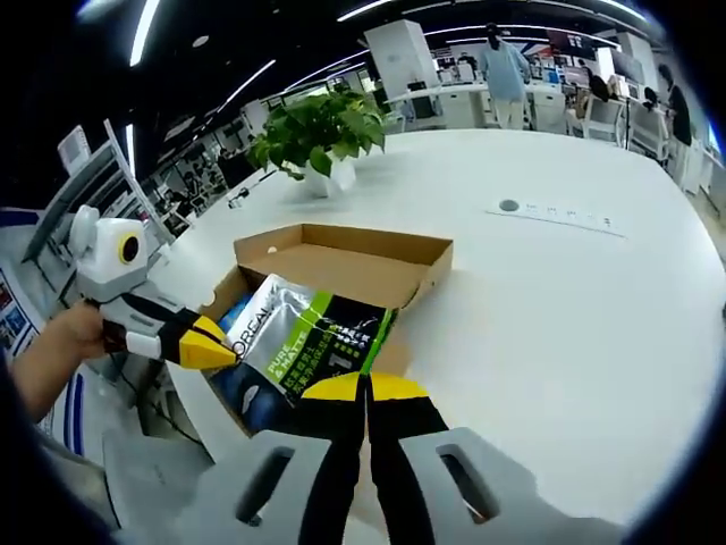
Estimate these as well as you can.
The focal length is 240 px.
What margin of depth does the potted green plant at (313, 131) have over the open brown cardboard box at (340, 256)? 10.3cm
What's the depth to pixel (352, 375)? 10.2cm
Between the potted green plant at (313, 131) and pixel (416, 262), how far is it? 39.5cm
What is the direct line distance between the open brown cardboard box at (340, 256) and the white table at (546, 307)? 30.8cm
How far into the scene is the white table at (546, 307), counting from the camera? 22.7cm
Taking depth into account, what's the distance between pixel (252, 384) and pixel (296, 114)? 51.2cm
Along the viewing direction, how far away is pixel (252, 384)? 15.1cm
